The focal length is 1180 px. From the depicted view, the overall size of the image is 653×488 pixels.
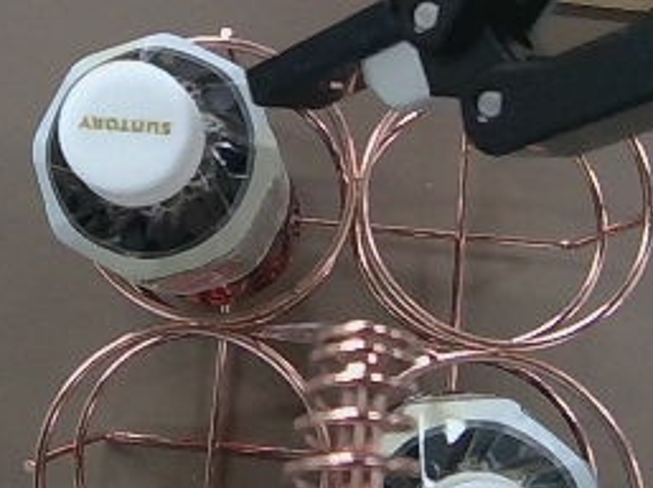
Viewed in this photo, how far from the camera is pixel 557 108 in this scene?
7.20 inches

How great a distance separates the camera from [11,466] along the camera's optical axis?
1.484 feet

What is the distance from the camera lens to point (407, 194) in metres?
0.479

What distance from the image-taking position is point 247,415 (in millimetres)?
463

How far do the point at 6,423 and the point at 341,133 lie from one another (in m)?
0.171

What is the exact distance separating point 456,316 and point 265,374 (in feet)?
0.255

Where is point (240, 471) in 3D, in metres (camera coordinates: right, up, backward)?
(-0.033, -0.086, -0.460)

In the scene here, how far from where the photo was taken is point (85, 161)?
25.2cm

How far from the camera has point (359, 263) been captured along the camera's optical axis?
47.2cm

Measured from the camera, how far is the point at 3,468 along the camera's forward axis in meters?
0.452

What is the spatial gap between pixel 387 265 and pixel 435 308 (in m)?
0.025

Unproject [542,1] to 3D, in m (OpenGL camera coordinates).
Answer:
(0.036, 0.040, -0.197)

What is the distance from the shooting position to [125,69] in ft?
0.828

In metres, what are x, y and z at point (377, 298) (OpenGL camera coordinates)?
(0.020, -0.021, -0.472)

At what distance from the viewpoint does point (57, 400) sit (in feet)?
1.491
